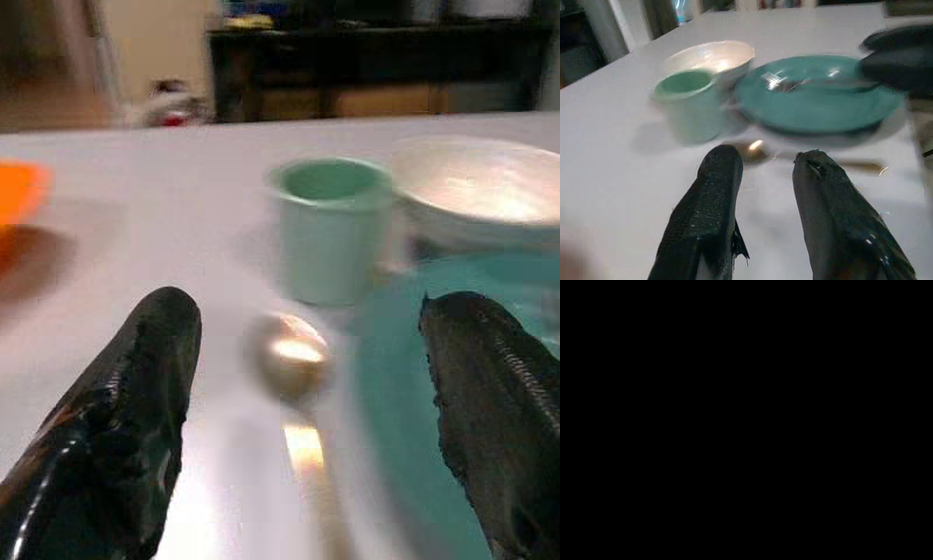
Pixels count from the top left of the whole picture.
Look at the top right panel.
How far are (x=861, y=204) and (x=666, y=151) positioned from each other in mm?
315

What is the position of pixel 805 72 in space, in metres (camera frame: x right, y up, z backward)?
(0.105, 0.119, -0.448)

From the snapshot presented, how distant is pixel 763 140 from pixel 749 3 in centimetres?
110.3

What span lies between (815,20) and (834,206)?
86.2 cm

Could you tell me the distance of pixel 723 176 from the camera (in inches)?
3.02

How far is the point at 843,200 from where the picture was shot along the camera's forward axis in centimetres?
6.7

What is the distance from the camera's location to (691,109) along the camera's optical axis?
0.308 metres

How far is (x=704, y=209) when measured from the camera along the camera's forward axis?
0.208 ft

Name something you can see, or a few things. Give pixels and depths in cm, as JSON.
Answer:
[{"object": "metal fork", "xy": [794, 83], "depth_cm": 43.4}]

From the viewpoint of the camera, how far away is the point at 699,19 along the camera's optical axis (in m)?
0.952

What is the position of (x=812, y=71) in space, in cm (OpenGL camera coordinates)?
(11.7, 12.1, -44.7)

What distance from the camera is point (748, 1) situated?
121.6cm

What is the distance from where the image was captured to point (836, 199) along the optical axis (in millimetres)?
67

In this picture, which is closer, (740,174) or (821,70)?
(740,174)

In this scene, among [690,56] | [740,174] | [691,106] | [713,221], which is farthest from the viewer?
[690,56]

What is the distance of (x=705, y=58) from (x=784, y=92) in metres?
0.183

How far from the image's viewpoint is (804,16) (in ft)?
2.748

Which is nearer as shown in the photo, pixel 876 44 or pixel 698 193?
pixel 698 193
